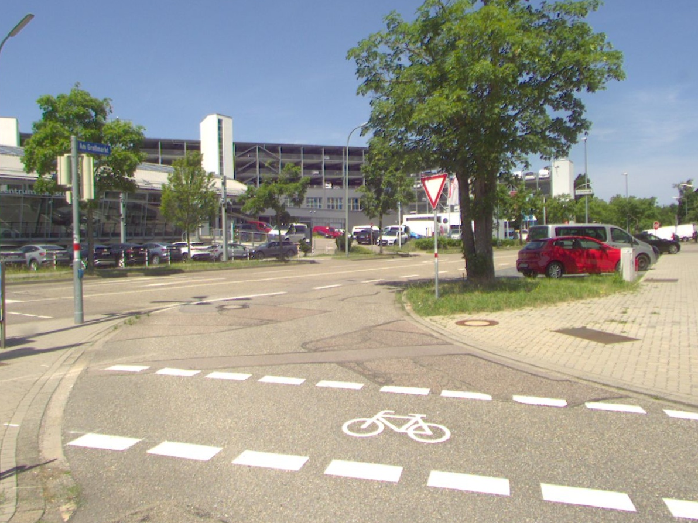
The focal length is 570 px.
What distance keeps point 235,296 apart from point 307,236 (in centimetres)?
3277

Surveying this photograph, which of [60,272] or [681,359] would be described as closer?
[681,359]

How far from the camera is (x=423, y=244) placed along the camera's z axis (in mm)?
58680

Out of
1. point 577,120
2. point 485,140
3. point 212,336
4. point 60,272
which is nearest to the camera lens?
point 212,336

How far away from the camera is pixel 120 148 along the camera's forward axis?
2372 centimetres

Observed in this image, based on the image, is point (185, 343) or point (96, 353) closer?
point (96, 353)

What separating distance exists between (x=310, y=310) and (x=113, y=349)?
542 centimetres

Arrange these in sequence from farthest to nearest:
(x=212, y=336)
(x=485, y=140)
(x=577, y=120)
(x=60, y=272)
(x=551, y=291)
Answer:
1. (x=60, y=272)
2. (x=577, y=120)
3. (x=551, y=291)
4. (x=485, y=140)
5. (x=212, y=336)

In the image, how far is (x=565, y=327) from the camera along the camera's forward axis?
392 inches

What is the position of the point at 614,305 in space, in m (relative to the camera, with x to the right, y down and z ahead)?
(5.60, 0.89, 12.54)

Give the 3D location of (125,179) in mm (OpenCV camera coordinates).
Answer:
(-10495, -3684, 26351)

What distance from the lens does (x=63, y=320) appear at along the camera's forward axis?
11.2m

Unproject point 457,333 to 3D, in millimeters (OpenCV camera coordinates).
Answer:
(1816, 1169, 9889)

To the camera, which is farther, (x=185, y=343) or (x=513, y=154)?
(x=513, y=154)

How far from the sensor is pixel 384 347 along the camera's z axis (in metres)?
8.63

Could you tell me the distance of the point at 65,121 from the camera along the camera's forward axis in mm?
24819

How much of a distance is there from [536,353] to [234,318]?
20.1ft

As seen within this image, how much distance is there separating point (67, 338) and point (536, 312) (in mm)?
8701

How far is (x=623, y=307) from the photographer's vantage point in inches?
477

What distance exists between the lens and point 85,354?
804cm

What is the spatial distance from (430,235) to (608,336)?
194 ft

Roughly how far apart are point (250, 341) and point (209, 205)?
93.3ft

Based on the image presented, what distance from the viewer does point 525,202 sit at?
66.8 meters
